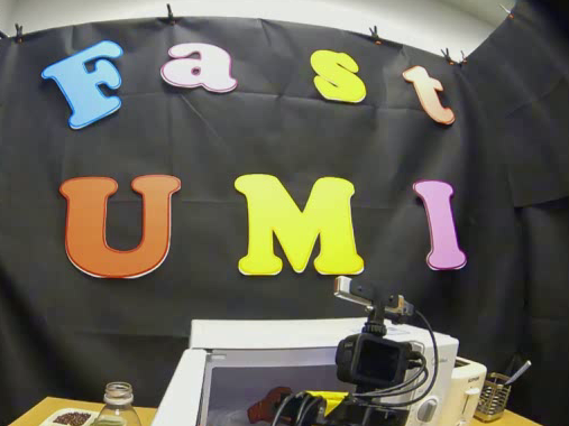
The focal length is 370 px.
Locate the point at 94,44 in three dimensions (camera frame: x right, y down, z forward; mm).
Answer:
(-540, -686, 981)

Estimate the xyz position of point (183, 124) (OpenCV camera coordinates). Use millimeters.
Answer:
(-260, -285, 959)

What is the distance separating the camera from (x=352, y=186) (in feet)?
3.41

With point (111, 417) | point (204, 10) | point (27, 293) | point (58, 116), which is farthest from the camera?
point (204, 10)

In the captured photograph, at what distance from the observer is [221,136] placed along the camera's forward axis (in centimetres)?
97.8

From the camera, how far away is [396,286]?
0.97 m

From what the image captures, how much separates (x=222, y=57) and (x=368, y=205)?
666 mm

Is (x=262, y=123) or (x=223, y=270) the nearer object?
(x=223, y=270)

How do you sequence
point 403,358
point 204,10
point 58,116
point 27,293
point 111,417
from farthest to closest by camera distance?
point 204,10, point 58,116, point 27,293, point 403,358, point 111,417

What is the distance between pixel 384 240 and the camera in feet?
3.30

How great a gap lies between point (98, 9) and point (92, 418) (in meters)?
1.52

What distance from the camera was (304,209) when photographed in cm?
97.8

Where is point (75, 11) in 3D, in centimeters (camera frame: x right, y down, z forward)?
(-65.7, -96.0, 105.1)

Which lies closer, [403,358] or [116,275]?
[403,358]

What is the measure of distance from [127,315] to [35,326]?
250 mm

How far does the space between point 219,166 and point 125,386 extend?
0.74m

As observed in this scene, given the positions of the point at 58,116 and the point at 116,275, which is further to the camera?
the point at 58,116

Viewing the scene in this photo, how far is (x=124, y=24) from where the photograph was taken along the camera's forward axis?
1.04m

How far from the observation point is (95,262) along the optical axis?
776 millimetres

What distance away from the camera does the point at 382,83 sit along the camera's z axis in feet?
3.95

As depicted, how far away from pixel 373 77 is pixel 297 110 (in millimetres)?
387

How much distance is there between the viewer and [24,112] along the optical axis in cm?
84.3

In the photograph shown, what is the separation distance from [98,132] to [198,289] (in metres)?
0.57
